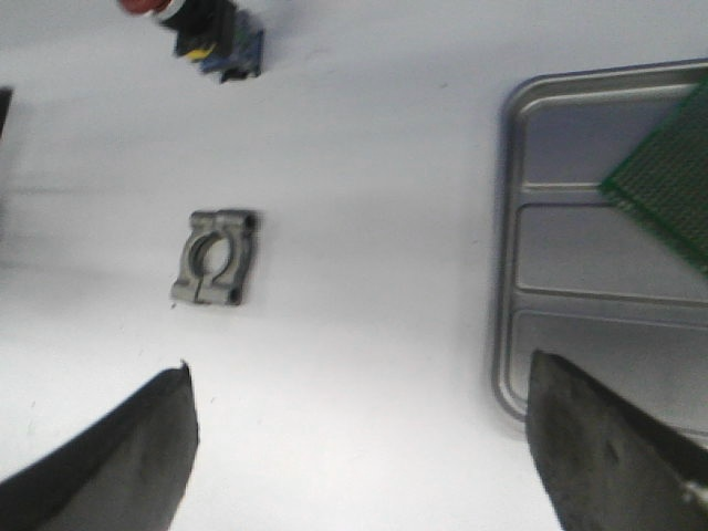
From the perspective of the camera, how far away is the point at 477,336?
9.12 inches

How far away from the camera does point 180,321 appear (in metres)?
0.30

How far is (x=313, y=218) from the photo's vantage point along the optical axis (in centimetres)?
28.2

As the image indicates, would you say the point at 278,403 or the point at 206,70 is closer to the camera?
the point at 278,403

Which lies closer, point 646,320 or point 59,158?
point 646,320

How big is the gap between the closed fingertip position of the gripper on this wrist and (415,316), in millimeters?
132

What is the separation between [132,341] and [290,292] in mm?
107

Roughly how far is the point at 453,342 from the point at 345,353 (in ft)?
0.17

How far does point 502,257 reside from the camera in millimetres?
231

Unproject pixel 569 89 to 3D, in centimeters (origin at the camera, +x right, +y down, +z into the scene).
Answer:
(9.3, -7.0, 23.5)

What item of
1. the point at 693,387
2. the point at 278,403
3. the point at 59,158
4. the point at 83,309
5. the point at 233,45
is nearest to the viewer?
the point at 693,387

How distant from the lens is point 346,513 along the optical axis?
0.24 metres

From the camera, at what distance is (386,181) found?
269 millimetres

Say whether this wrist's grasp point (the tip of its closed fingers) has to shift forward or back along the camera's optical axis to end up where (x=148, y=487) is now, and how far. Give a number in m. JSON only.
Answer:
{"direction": "back", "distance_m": 0.024}

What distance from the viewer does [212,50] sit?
29.4cm

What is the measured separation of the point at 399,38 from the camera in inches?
11.25

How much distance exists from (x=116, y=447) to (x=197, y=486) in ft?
0.70

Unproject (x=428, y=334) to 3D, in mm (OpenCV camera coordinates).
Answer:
(35, 36, 241)

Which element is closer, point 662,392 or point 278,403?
point 662,392

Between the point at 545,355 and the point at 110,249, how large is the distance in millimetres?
300

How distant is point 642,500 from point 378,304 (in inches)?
7.19

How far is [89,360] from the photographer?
0.33 m

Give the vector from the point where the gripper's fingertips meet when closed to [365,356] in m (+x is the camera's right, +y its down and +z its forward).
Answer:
(0.004, 0.016, 0.135)

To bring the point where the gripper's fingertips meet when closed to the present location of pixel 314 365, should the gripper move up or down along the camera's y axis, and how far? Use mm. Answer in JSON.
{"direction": "down", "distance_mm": 22}

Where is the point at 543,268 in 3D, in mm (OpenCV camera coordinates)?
(79, 6, 225)

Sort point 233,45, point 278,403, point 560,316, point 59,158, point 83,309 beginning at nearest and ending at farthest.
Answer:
point 560,316 < point 278,403 < point 233,45 < point 83,309 < point 59,158

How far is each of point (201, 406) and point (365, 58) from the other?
20.3 centimetres
